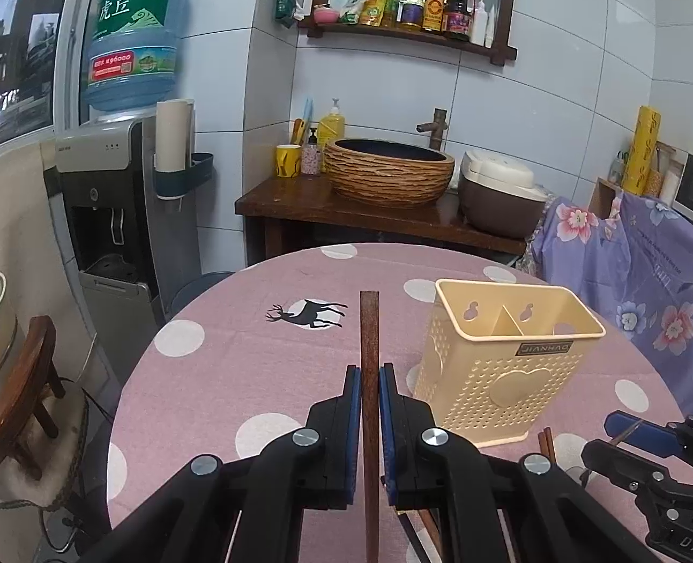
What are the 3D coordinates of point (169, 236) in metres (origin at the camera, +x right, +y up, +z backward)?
(-0.488, 0.124, -0.807)

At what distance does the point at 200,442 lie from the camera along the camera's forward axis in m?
0.26

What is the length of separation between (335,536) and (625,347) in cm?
55.3

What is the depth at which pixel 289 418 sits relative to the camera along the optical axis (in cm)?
30.2

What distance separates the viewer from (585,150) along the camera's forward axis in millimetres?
994

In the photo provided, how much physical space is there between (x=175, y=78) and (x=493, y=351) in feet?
3.31

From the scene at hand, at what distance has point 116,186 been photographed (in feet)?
1.99

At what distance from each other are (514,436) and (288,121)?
1195 mm

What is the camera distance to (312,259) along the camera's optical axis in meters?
0.58

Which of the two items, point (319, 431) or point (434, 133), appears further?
point (434, 133)

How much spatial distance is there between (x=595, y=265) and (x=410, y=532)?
84.3 centimetres

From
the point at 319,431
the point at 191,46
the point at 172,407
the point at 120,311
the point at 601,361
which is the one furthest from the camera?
the point at 120,311

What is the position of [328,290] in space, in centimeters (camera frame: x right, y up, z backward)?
(-2.8, -1.4, -50.0)

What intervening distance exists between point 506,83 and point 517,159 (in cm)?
30.2

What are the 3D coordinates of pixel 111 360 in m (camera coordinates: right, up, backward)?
(-0.842, -0.270, -0.924)

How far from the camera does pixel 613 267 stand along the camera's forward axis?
0.74m

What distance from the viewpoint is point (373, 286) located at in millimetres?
521

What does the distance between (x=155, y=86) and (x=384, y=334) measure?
0.79 m

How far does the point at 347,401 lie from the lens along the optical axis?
9.4cm

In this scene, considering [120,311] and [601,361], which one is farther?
[120,311]

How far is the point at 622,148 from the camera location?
939mm

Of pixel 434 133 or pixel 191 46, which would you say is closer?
pixel 191 46

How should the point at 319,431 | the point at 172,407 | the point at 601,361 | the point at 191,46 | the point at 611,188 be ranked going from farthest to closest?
the point at 611,188 > the point at 191,46 > the point at 601,361 > the point at 172,407 > the point at 319,431
